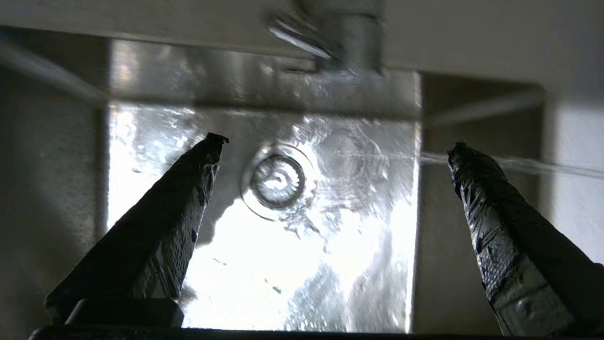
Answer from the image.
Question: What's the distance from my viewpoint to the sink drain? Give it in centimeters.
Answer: 46.8

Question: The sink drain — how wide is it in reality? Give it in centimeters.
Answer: 11.1

